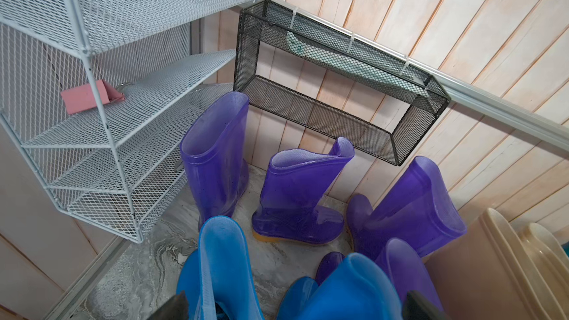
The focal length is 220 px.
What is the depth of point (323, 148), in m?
0.60
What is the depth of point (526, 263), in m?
0.31
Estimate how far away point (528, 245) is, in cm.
36.0
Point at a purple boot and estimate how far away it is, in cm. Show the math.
Position in the image: (416, 215)
Edge pixels: (388, 193), (423, 256)
Span in the image = √((423 - 388)² + (256 - 193)²) = 72 px
True span ≈ 12.6 cm
Depth = focal length · true span / span in the image = 220 · 12.6 / 72 = 38.5 cm
